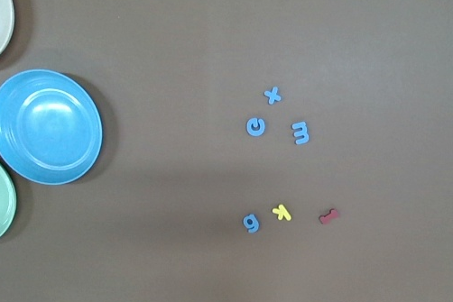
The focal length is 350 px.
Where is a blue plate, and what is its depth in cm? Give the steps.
Position in the image: (45, 121)
Edges: (45, 70), (45, 183)
Size in pixels = 183 - 70 = 113 px
Physical size ≈ 19.6 cm
Depth = focal length · physical size / size in pixels = 350 · 19.6 / 113 = 60.7 cm
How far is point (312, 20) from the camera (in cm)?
57.3
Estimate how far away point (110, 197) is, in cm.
65.0
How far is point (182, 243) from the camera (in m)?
0.66
